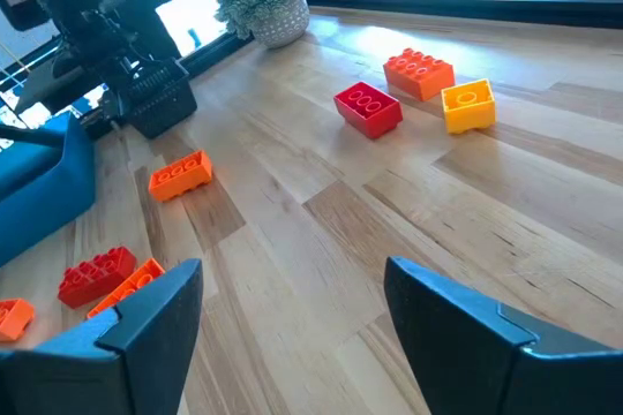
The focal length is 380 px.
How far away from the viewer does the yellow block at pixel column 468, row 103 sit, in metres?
0.269 m

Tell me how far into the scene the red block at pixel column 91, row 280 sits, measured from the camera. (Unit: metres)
0.313 m

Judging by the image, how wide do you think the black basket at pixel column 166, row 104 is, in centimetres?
9.8 cm

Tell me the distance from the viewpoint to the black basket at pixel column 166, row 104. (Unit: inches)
20.4 in

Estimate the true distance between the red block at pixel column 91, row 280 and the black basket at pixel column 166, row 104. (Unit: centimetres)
29.1 cm

